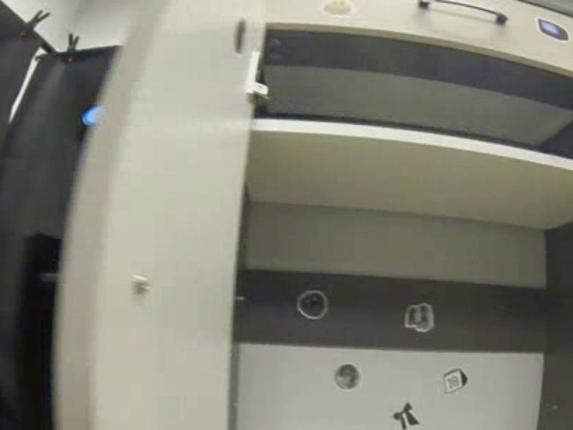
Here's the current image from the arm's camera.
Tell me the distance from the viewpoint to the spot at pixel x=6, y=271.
71.0 cm
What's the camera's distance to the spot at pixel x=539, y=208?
39.7 cm
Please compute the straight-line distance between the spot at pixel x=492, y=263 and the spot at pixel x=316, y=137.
27.3 cm
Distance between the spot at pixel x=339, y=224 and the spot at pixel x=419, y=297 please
12.1 cm
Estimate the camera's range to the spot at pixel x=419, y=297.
44.4 cm
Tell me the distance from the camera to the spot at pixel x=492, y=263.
45.5 cm
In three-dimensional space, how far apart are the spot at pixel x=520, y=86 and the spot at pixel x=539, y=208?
13.9 cm
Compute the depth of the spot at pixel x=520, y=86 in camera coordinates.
36.2 cm
